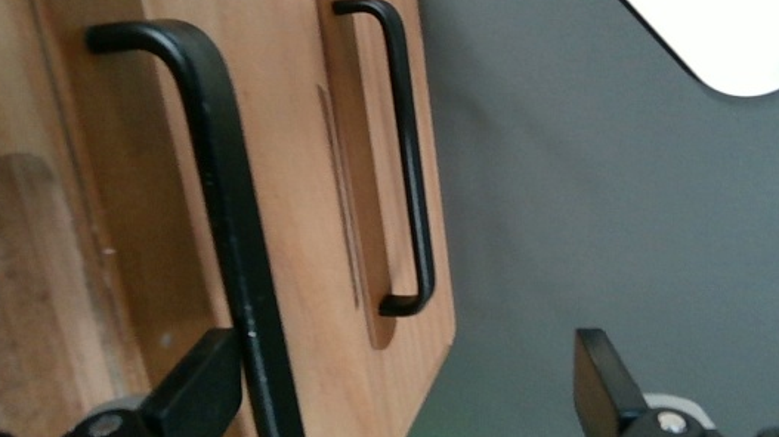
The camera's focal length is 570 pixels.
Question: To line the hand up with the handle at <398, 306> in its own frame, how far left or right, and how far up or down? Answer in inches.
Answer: 0.5 to the left; 2.1 down

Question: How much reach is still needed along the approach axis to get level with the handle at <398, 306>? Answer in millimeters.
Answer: 149

